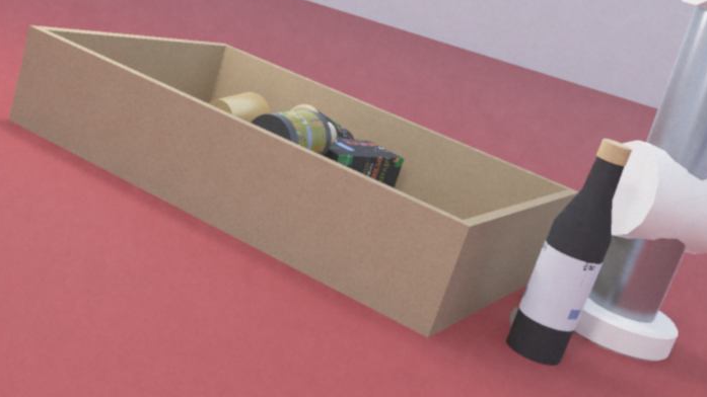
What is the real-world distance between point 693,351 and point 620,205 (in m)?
0.235

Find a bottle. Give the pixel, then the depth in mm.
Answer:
(569, 262), 946 mm

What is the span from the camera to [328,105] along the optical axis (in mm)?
1415

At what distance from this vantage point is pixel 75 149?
113.6 centimetres

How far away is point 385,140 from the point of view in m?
1.376

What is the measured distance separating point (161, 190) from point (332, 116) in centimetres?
39.6

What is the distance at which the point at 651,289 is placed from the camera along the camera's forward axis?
42.74 inches

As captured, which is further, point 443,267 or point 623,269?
point 623,269

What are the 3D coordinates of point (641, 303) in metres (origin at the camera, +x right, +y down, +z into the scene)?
(0.325, 0.119, 1.090)

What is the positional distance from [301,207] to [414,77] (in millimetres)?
1928

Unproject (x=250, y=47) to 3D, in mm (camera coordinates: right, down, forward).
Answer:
(-257, -377, 2399)

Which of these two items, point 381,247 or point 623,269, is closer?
point 381,247

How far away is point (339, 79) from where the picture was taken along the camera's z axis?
2361 millimetres

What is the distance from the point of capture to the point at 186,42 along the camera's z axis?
1403 millimetres

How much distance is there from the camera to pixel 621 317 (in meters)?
1.092

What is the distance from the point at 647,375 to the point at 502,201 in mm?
341

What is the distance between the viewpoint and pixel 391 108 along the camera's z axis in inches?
86.17
